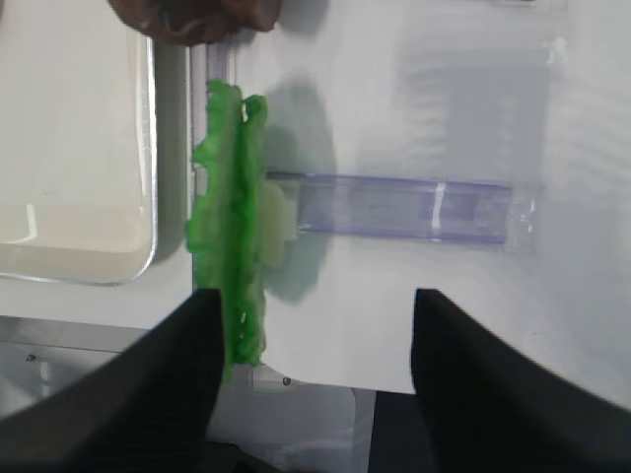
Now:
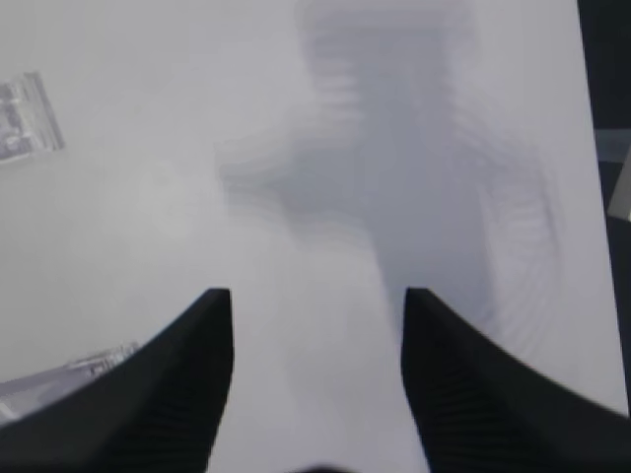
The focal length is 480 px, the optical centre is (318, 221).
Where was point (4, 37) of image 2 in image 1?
out of view
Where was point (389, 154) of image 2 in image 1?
out of view
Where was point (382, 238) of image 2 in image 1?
out of view
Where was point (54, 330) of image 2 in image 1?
out of view
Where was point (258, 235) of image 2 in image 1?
out of view
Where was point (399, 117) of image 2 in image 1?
out of view
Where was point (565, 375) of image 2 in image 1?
out of view
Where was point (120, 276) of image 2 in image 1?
out of view
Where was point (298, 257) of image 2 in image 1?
out of view
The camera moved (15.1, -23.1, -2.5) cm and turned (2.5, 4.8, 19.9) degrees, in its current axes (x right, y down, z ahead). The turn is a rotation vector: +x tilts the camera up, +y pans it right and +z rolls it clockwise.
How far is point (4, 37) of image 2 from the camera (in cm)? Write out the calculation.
In image 1: out of view, so can't triangulate
Depth ~ 22.2 cm
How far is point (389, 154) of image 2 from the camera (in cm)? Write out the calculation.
In image 1: out of view, so can't triangulate
Depth ~ 25.0 cm
